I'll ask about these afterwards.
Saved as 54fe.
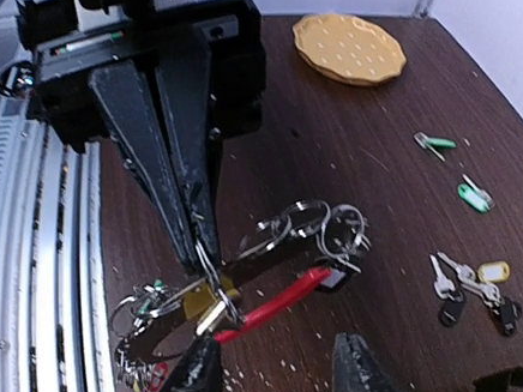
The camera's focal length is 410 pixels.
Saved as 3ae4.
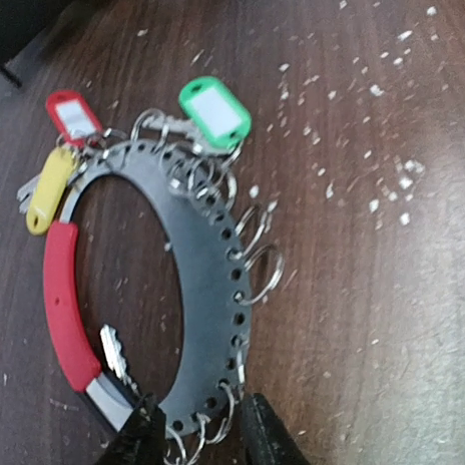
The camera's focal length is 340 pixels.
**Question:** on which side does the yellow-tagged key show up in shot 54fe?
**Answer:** right

